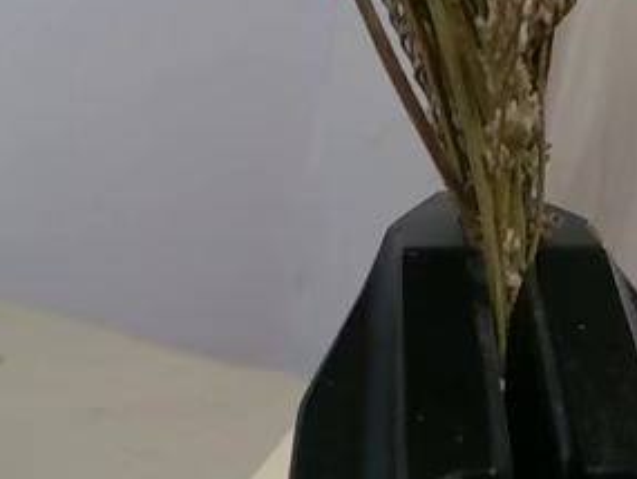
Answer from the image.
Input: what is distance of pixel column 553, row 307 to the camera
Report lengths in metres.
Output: 0.069
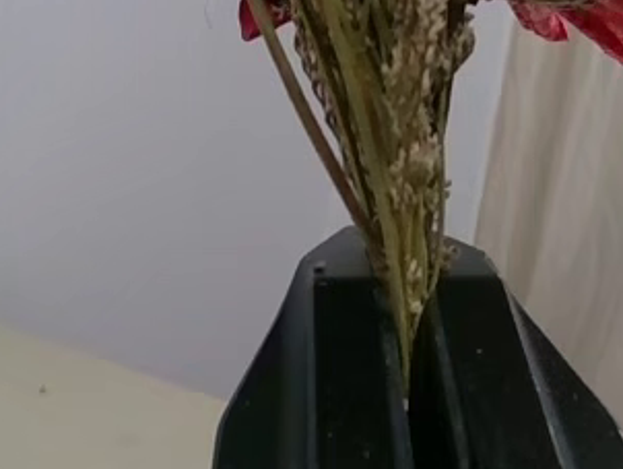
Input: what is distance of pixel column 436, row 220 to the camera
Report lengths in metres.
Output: 0.077
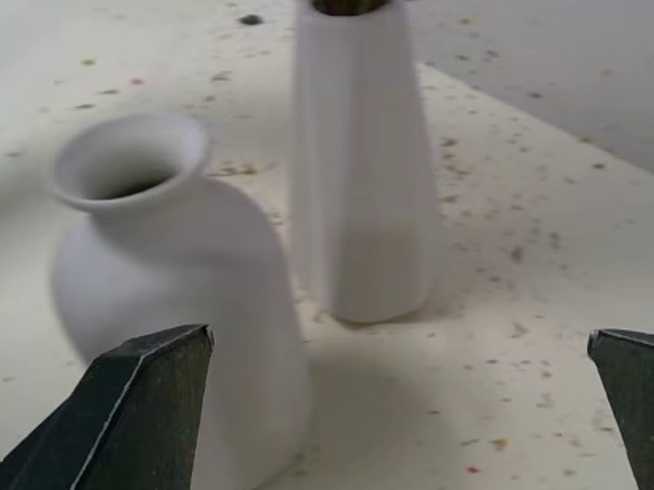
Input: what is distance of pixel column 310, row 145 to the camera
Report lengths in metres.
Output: 0.257
